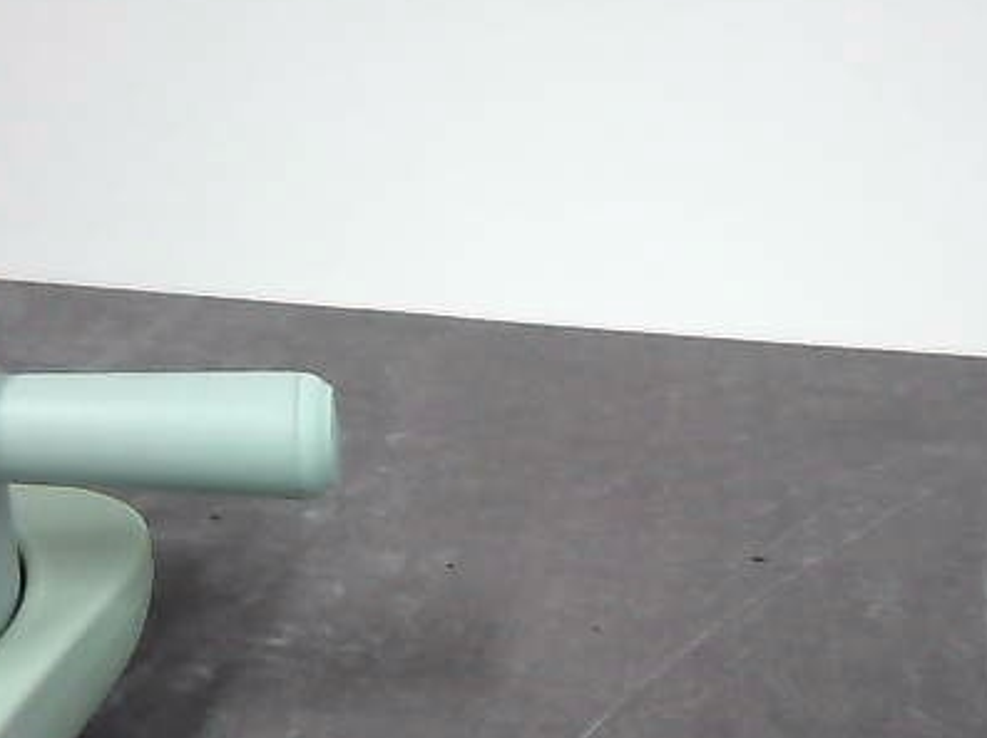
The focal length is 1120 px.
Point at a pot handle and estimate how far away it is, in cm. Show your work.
Pixel: (234, 433)
Endpoints: (161, 373), (161, 488)
Size in the image = 488 - 373 = 115 px
Real size: about 2.8 cm
Distance from the camera = focal length * real size / size in the image = 1120 * 2.8 / 115 = 27.3 cm
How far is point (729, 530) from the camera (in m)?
0.489
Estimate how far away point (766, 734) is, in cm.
36.5
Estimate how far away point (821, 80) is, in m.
0.656
